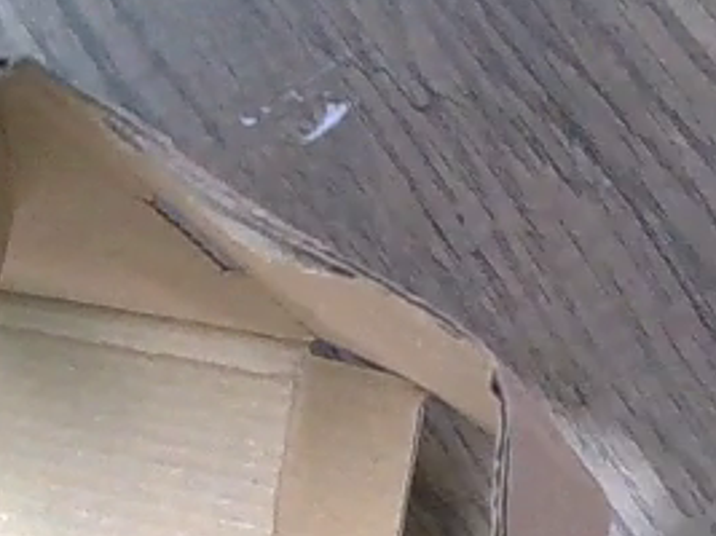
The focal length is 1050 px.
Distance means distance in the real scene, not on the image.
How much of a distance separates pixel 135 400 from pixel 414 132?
0.258 feet

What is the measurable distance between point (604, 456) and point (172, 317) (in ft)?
0.281

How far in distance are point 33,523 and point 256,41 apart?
0.363ft

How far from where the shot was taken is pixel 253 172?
229 millimetres

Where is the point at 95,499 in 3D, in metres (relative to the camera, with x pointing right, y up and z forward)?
(-0.048, -0.043, 0.201)

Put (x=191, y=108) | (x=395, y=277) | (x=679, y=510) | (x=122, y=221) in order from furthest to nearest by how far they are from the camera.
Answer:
(x=191, y=108) → (x=395, y=277) → (x=679, y=510) → (x=122, y=221)

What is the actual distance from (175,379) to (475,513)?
62 millimetres

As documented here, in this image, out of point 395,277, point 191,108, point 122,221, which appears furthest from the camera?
point 191,108

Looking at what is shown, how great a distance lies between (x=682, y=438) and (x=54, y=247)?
117 mm

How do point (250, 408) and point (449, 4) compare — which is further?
point (449, 4)

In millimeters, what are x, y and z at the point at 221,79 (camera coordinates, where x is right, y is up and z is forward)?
(-29, 41, 236)

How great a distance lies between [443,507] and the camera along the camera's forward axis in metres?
0.202

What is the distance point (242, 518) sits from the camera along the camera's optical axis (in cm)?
19.2

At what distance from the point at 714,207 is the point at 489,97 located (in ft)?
0.172

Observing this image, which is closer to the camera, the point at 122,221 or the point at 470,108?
the point at 122,221

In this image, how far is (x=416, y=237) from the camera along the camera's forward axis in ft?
0.711

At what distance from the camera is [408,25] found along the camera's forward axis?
0.751ft

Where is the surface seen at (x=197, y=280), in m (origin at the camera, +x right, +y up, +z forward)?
(-0.026, -0.002, 0.174)

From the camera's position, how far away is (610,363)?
0.660 ft

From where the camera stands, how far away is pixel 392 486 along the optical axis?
0.184 metres

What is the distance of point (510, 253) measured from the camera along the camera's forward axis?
0.693 ft

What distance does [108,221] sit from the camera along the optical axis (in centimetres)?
15.3
